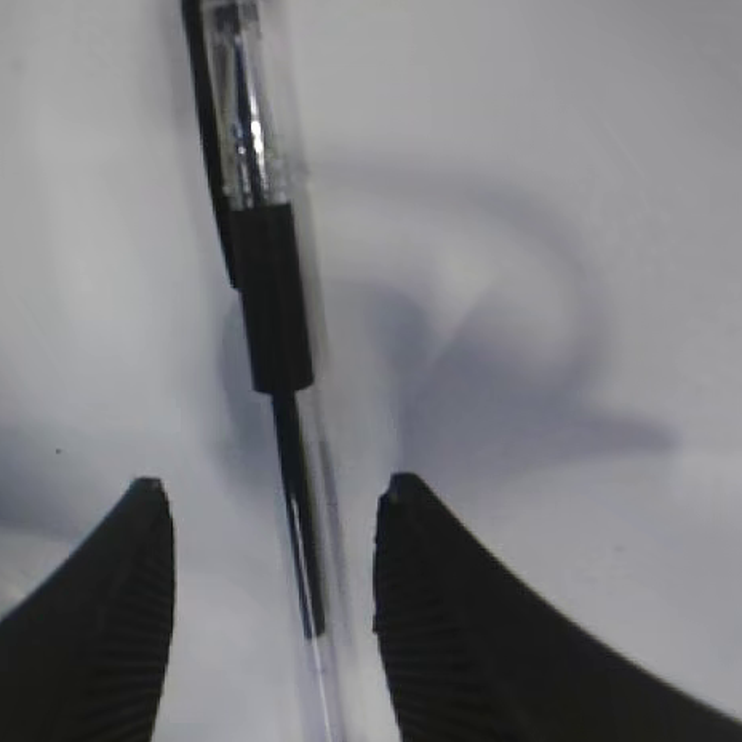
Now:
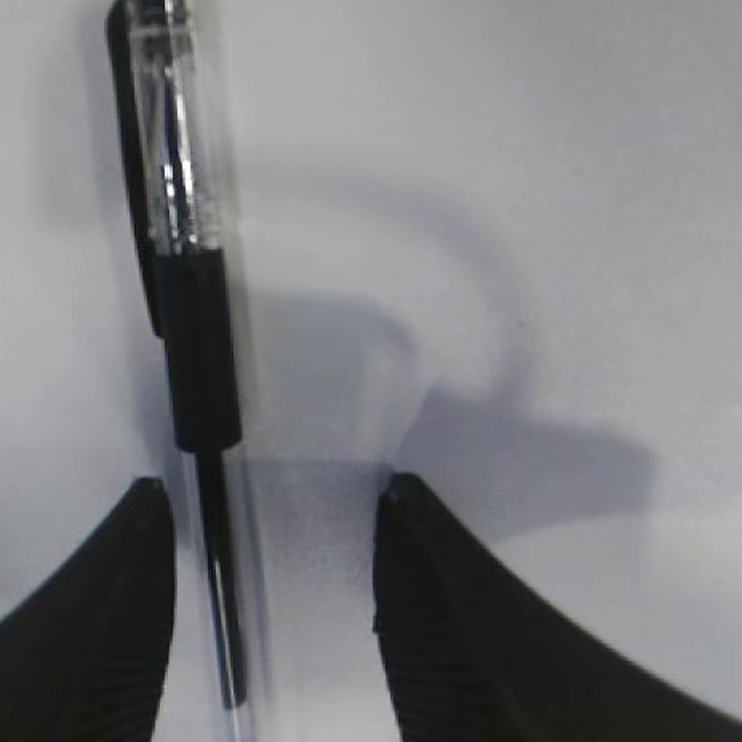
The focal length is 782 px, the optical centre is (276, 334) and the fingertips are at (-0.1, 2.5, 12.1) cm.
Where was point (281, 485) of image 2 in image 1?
[353, 427]
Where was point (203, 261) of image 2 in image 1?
[273, 214]
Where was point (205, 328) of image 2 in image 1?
[277, 277]
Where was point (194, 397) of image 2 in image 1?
[268, 342]
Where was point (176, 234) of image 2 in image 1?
[248, 189]
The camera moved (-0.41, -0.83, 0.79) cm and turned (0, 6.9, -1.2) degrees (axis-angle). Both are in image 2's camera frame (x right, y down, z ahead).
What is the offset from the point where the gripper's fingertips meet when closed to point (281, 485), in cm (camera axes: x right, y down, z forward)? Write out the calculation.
Match in image 1: (353, 427)
Lens distortion: small
Without the rotation = (353, 427) rotated by (0, -6.9, 1.2) degrees = (257, 427)
Disparity in y = 427 - 485 = -58 px
Pixels from centre = 427 - 334 = 93 px
Depth = (focal length · move down - pixels from centre · move ahead) / disparity = (782 · (-0.83) - 93 · 0.79) / (-58) = (-649.06 - 73.47) / (-58) = -722.53 / (-58) = 12.5 cm
Right of the camera = (x - centre x) · depth / focal length = (281 - 276) · 12.5 / 782 = 0.1 cm
Down from the camera = (y - centre y) · depth / focal length = (485 - 334) · 12.5 / 782 = 2.4 cm
Offset = (right, down, depth) - fingertips = (0.1, 2.4, 12.5) - (-0.1, 2.5, 12.1) = (0.2, -0.1, 0.4) cm
Would the fingertips close on that exact spot? yes
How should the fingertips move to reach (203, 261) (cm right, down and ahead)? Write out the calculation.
Match in image 1: (273, 214)
Lens distortion: small
Without the rotation = (273, 214) rotated by (0, -6.9, 1.2) degrees = (181, 212)
Disparity in y = 212 - 261 = -49 px
Pixels from centre = 212 - 334 = -122 px
Depth = (focal length · move down - pixels from centre · move ahead) / disparity = (782 · (-0.83) - (-122) · 0.79) / (-49) = (-649.06 - (-96.38)) / (-49) = -552.68 / (-49) = 11.3 cm
Right of the camera = (x - centre x) · depth / focal length = (203 - 276) · 11.3 / 782 = -1.1 cm
Down from the camera = (y - centre y) · depth / focal length = (261 - 334) · 11.3 / 782 = -1.1 cm
Offset = (right, down, depth) - fingertips = (-1.1, -1.1, 11.3) - (-0.1, 2.5, 12.1) = (-1.0, -3.6, -0.8) cm
Would the fingertips close on that exact spot? no
